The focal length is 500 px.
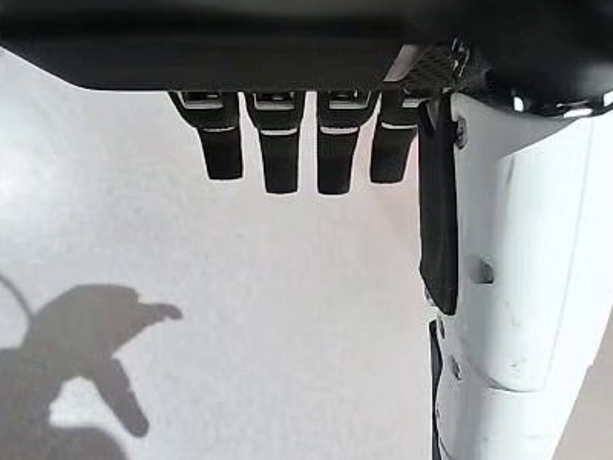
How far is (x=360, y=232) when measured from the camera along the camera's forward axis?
2.464ft

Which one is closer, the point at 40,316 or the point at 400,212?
the point at 40,316

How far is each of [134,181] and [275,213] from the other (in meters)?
0.189

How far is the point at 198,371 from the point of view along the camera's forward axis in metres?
0.567

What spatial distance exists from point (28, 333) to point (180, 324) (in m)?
0.152

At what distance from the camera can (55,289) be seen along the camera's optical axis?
1.743ft

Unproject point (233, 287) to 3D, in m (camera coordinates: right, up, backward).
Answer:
(-0.091, -0.072, -0.623)

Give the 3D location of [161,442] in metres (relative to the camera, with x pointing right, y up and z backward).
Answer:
(-0.151, -0.222, -0.526)

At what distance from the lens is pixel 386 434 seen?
65.1 cm

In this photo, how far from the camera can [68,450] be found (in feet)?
1.598

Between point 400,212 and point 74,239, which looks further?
point 400,212

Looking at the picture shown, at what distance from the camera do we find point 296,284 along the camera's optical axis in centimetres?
66.6

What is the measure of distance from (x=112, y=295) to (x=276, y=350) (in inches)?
8.04

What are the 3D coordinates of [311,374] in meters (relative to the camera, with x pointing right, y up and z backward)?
(0.007, -0.183, -0.631)

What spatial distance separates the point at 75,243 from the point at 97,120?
165mm

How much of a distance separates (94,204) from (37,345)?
0.166m

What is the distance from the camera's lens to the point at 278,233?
2.238ft

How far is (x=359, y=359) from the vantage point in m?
0.670

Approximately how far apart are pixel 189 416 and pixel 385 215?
1.360 ft

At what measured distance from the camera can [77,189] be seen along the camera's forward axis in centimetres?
57.9

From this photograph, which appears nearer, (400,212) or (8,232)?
(8,232)
